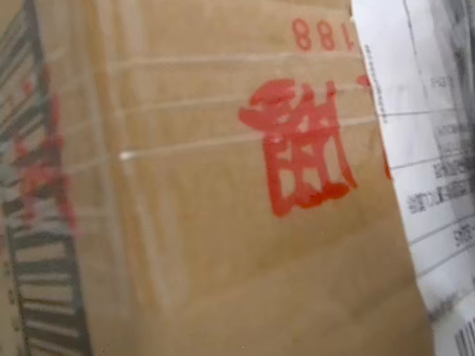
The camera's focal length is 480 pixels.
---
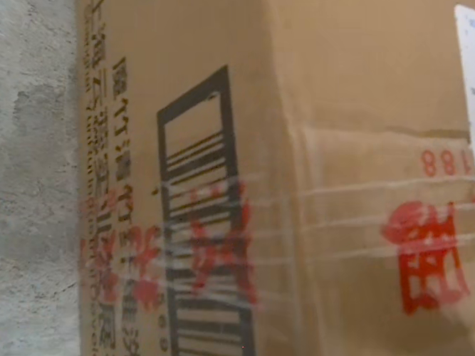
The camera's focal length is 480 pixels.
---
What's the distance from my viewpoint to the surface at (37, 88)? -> around 7.0 in
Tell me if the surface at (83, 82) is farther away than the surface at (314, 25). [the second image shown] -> yes
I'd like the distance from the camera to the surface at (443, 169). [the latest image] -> around 3.8 in
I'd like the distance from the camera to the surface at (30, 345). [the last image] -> around 6.6 in
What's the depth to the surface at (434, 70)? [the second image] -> around 4.0 in
